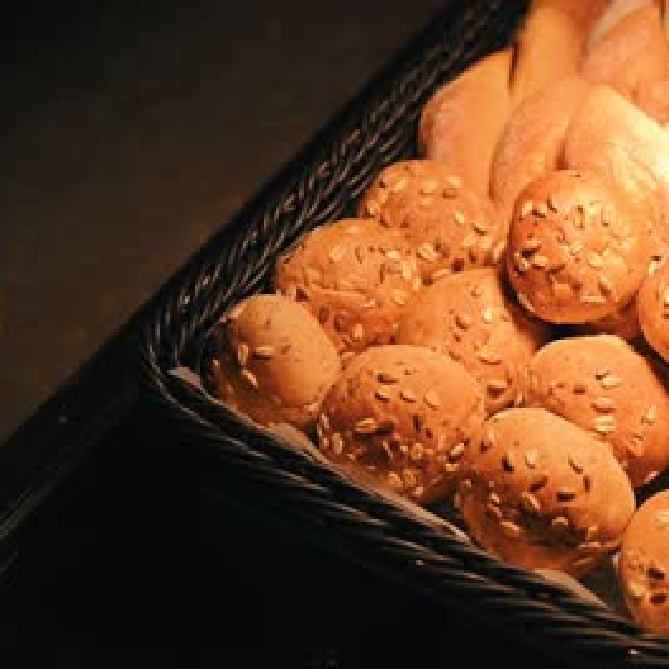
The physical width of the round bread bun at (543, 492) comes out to 3.1in.
